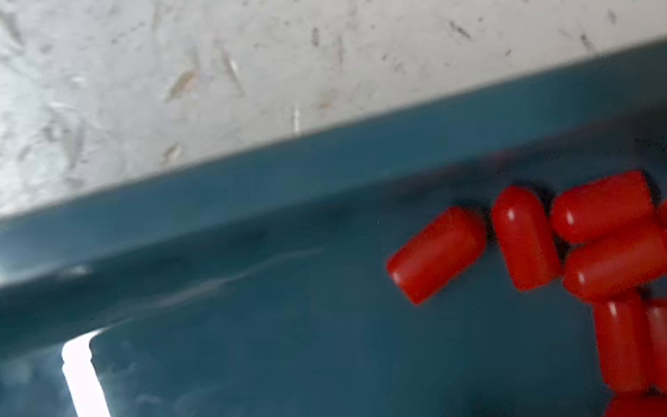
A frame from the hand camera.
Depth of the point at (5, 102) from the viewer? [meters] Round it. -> 0.12 m
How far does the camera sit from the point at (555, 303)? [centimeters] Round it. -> 11 cm
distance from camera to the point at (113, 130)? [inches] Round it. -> 5 in
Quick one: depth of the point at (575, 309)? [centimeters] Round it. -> 11 cm
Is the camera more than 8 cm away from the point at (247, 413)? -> Yep
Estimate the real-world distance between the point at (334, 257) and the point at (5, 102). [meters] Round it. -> 0.07 m
